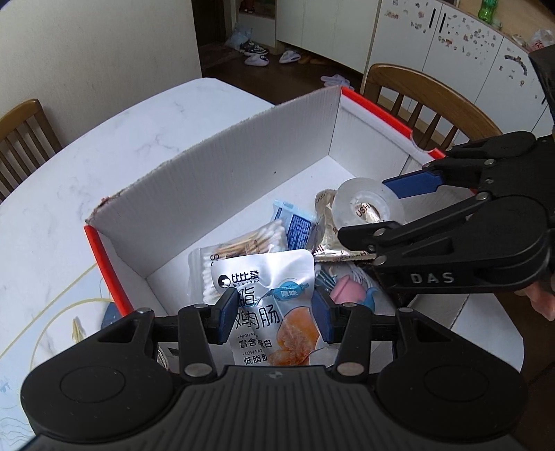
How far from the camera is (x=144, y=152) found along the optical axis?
0.35 metres

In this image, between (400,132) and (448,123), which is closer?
(400,132)

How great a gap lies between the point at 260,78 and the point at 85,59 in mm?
1548

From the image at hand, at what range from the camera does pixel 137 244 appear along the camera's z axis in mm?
203

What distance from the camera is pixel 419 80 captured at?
1.598 feet

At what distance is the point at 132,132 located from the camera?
1.223 ft

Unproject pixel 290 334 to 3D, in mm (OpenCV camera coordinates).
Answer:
(9, 59, 139)

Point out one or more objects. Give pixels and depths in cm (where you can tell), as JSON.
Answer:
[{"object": "gold foil packet", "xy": [333, 243]}, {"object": "blue sachet", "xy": [295, 226], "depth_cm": 25.8}, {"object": "tape roll", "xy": [368, 205], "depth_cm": 18.9}, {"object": "silver sausage packet", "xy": [264, 278], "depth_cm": 14.8}, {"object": "white cardboard box", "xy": [222, 153], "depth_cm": 21.2}, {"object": "marble table", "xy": [104, 139], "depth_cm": 36.8}]

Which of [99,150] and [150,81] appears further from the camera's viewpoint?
[150,81]

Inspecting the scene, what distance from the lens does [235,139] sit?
0.21 m

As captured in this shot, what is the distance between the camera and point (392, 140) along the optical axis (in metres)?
0.24

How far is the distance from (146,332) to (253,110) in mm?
401

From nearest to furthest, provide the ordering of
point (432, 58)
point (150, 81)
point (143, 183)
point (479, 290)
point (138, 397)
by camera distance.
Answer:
point (138, 397)
point (479, 290)
point (143, 183)
point (150, 81)
point (432, 58)

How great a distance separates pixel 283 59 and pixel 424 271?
8.183 ft

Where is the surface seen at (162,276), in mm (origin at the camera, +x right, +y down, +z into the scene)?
(-114, 47, 243)

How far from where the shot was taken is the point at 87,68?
0.66 metres

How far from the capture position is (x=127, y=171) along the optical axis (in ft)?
1.07

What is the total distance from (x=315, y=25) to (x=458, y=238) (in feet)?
7.50
